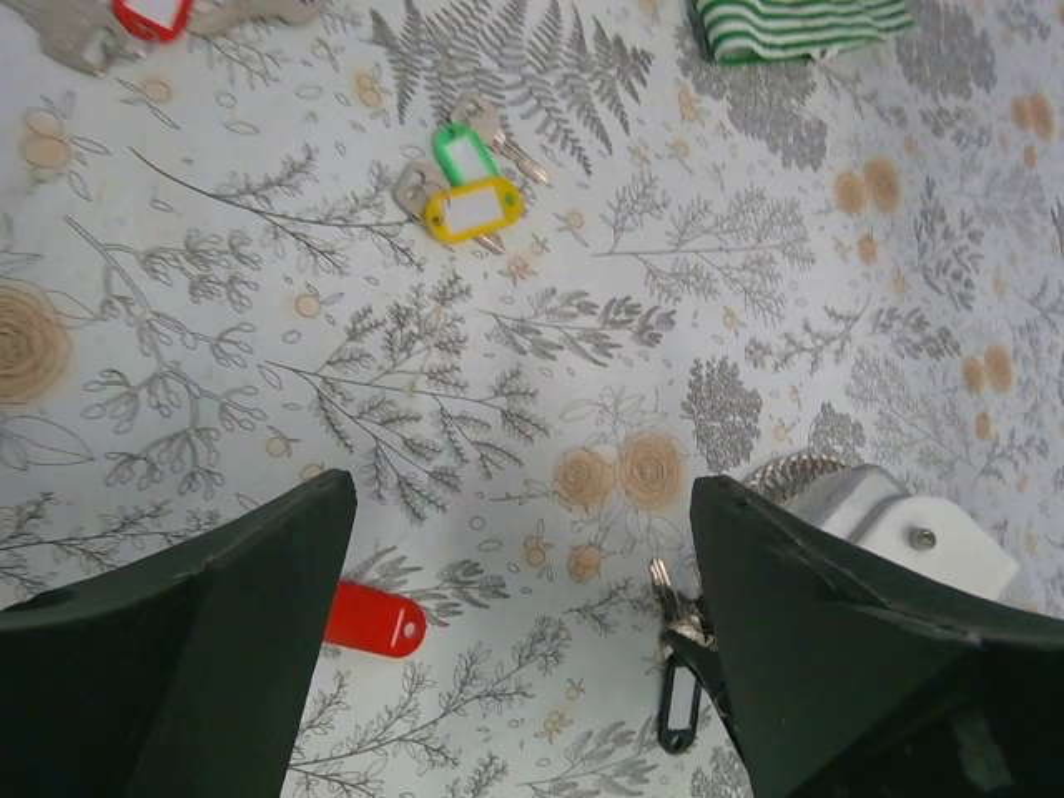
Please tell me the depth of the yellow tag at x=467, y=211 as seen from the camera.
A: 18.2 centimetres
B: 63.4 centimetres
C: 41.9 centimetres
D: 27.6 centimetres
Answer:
D
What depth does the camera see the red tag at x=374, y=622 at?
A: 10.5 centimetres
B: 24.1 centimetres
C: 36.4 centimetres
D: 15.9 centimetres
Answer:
B
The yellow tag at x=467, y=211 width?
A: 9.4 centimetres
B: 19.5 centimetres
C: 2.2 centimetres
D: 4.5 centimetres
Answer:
C
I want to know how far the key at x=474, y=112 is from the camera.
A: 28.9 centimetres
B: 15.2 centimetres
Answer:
A
